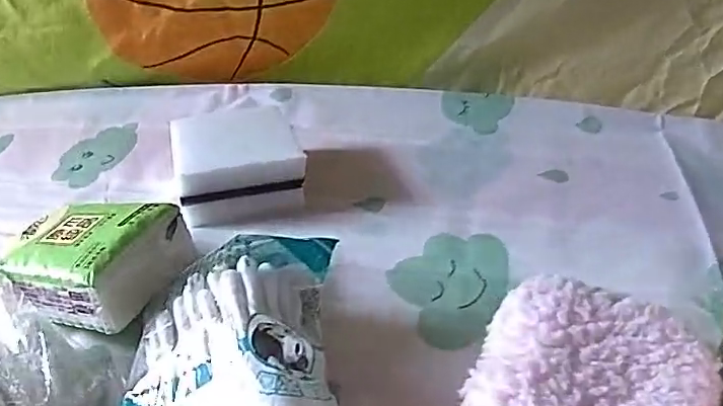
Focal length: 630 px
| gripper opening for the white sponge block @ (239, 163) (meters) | 0.05 |
